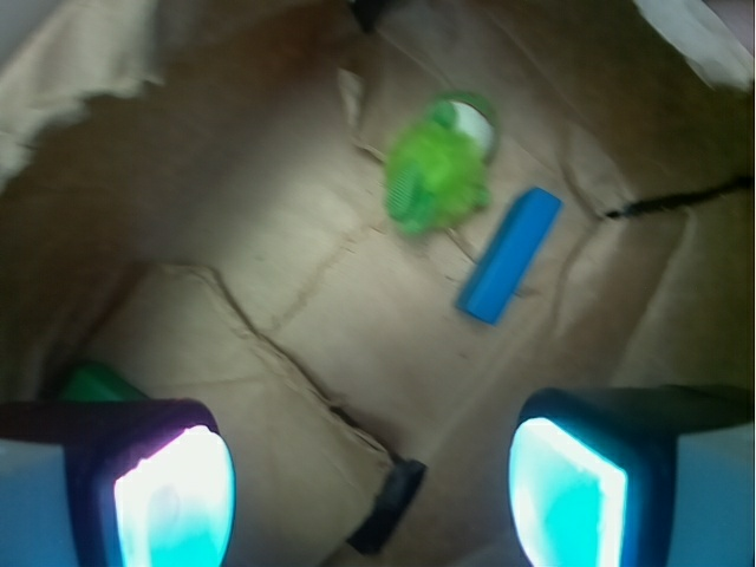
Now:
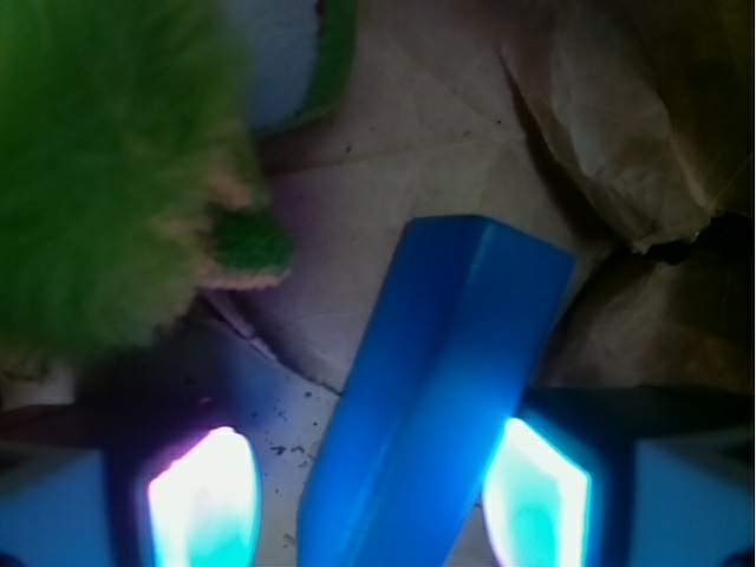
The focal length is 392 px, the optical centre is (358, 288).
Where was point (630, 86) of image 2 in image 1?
[598, 155]
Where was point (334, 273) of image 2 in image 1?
[479, 214]
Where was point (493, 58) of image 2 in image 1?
[550, 145]
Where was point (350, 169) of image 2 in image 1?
[491, 180]
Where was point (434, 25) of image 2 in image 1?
[528, 133]
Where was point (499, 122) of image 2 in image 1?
[552, 168]
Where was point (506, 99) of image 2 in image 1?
[555, 160]
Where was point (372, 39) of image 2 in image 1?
[505, 137]
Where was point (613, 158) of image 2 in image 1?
[591, 181]
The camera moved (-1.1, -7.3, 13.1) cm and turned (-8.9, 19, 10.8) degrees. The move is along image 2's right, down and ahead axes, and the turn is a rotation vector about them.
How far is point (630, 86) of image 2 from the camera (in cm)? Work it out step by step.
In image 1: (598, 155)
Lens distortion: too large to triangulate
Estimated depth ≈ 6.4 cm
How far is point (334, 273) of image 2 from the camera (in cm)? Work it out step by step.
In image 1: (479, 214)
Lens distortion: small
Without the rotation = (479, 214) rotated by (8.9, -19, -10.8) degrees = (326, 143)
Disparity in y = 143 - 273 = -130 px
Pixels from centre = 143 - 288 = -145 px
Depth = (focal length * move down - pixels from centre * move ahead) / disparity = (392 * (-7.3) - (-145) * 13.1) / (-130) = (-2861.6 - (-1899.5)) / (-130) = -962.1 / (-130) = 7.4 cm
